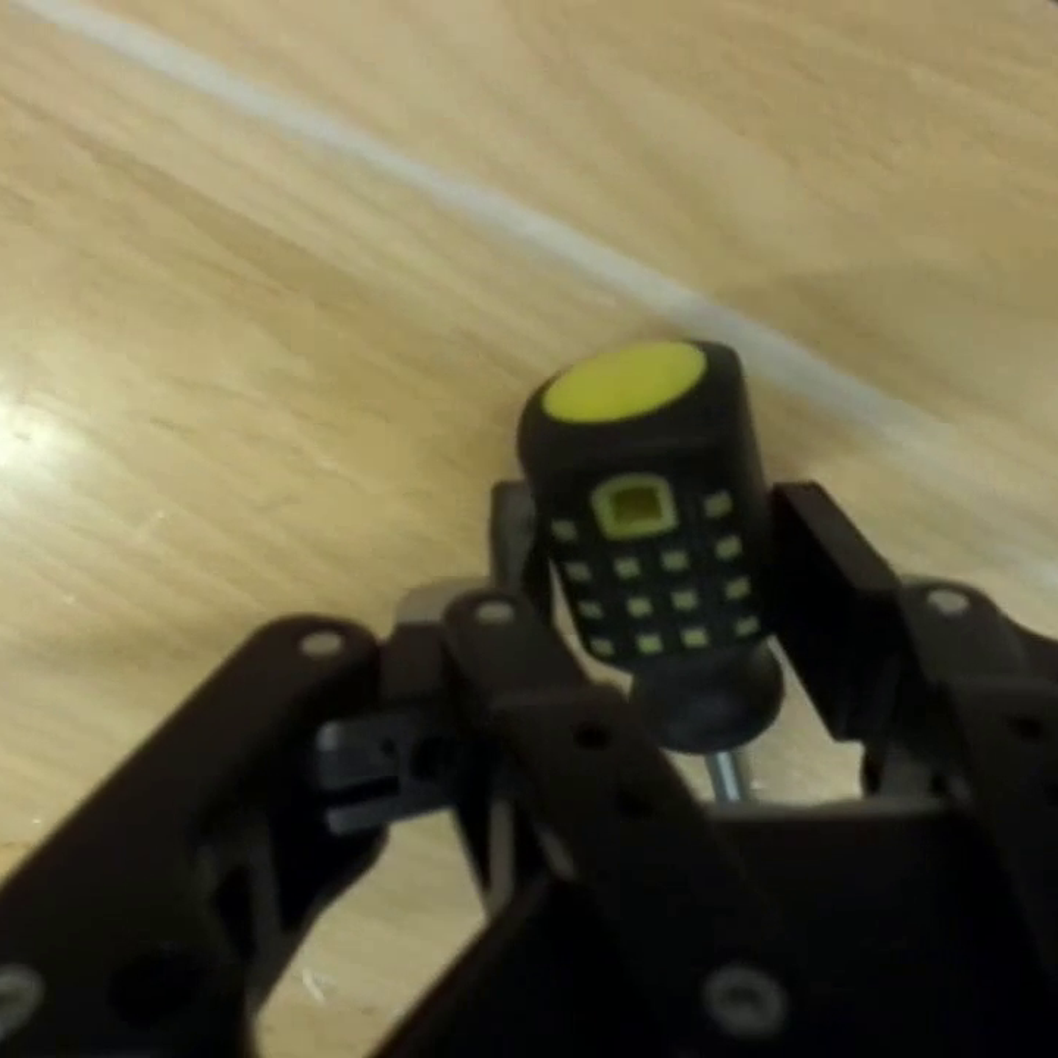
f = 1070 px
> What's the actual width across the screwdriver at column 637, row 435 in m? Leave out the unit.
0.029
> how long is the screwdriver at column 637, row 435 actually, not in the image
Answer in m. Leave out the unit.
0.061
